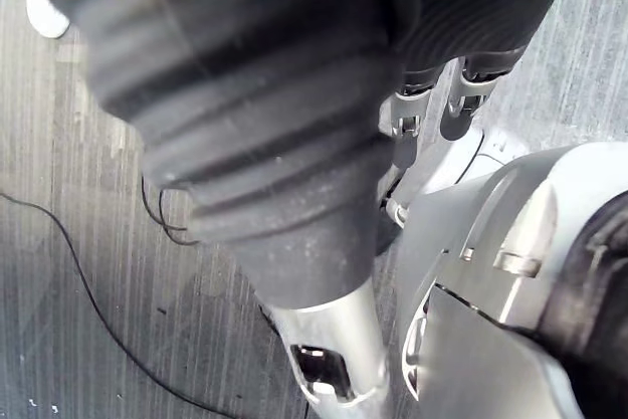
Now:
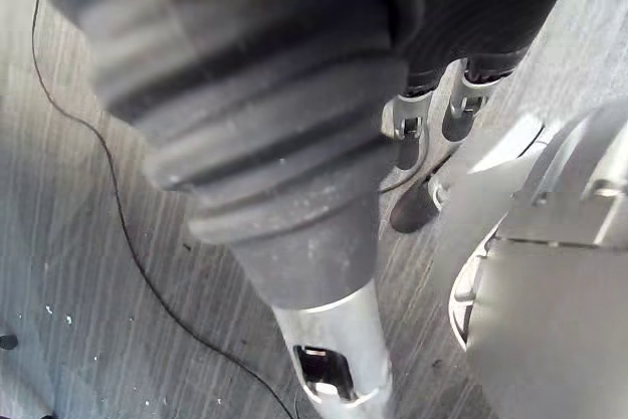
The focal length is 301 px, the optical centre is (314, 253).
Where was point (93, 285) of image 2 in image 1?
[73, 369]
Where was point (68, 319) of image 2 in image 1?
[54, 408]
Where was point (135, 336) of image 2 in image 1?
[126, 412]
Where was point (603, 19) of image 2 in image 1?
hidden
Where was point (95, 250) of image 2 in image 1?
[69, 332]
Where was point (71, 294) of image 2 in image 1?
[52, 382]
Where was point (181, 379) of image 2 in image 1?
out of view
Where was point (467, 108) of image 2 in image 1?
on the gripper
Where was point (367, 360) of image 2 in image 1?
on the gripper
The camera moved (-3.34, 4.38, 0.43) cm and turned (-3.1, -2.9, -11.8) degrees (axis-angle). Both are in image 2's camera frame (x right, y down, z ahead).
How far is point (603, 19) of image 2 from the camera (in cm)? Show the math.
Match in image 1: hidden, so can't triangulate
Depth ≈ 50.4 cm
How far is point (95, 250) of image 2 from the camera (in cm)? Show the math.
Match in image 1: (69, 332)
Lens distortion: small
Corrected for the turn = (69, 332) rotated by (3.1, 2.9, 11.8) degrees = (86, 265)
Disparity in y = 265 - 250 = 15 px
Pixels from centre = 265 - 253 = 12 px
Depth = (focal length * move down - pixels from centre * move ahead) / disparity = (301 * 4.38 - 12 * 0.43) / 15 = (1318.38 - 5.16) / 15 = 1313.22 / 15 = 87.5 cm
